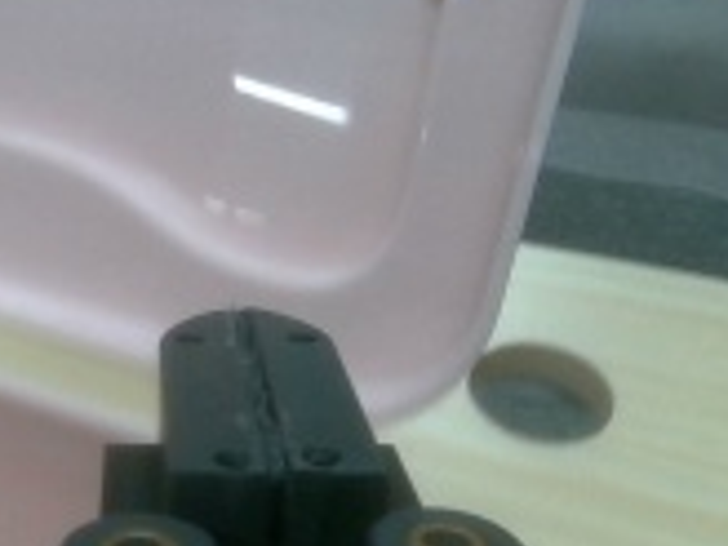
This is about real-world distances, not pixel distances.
Query: Tell me the distance between the point at x=432, y=335 and the point at x=175, y=108. Round it. Tell me briefly.
Result: Roughly 6cm.
Query: Figure out the depth difference between the point at x=681, y=268 and the closer point at x=175, y=108
Round it. Answer in a sentence.
Result: Depth difference is 130cm.
Query: Which is further off, the point at x=201, y=153 or the point at x=597, y=15? Answer in a sentence.
Result: The point at x=597, y=15 is further away.
Query: What's the length of the vector from the point at x=383, y=273 to the point at x=450, y=197? Round it. Tell me briefly.
Result: Around 2cm, point to point.
Query: Quick one: depth of the point at x=383, y=273? Round it. Tell me briefly.
Result: Roughly 18cm from the viewpoint.
Query: How distant is the point at x=201, y=153 from the point at x=681, y=268? Round it. Tell me briefly.
Result: 138cm or so.
Query: i need the depth for the point at x=450, y=197
Round it. Tell me briefly.
Result: 18cm or so.
